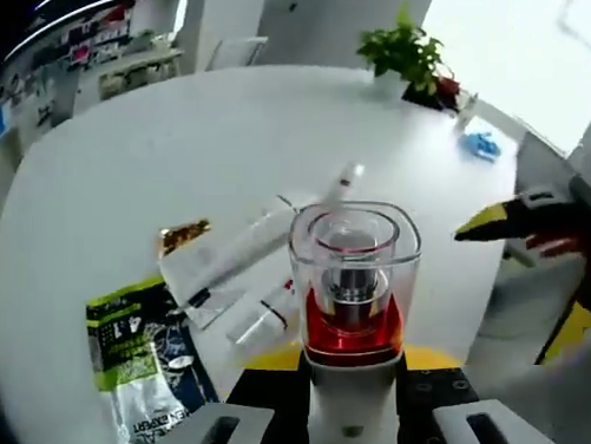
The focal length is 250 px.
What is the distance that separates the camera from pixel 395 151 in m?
0.492

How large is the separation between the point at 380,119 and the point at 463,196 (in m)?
0.346

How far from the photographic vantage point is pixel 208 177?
1.139 ft

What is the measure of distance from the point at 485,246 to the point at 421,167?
22.1 cm

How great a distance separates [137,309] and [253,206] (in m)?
0.185

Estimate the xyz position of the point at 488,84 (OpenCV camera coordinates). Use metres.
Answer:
(1.517, -1.214, 1.377)

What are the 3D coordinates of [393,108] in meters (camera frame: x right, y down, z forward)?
(0.332, -0.418, 0.784)

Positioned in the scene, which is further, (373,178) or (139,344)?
(373,178)

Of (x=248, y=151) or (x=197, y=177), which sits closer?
(x=197, y=177)

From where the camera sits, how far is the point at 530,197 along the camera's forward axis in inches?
5.57

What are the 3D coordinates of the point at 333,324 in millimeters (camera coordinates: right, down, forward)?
(12, 36, 82)

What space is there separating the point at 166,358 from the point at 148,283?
0.263 ft

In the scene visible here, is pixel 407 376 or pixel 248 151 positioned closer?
pixel 407 376

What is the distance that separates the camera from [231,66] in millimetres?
1070

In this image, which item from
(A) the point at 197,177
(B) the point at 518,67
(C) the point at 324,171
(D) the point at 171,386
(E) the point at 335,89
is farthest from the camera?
(B) the point at 518,67

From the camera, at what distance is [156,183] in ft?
1.076

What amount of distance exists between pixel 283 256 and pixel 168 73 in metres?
3.681

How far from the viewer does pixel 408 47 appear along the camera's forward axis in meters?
0.713

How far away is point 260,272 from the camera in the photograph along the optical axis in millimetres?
245

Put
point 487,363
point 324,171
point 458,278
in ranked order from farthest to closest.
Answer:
point 324,171 → point 458,278 → point 487,363

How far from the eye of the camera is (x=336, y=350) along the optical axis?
81 millimetres

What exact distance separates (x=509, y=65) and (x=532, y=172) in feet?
3.609

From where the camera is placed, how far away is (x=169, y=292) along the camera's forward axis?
8.39 inches
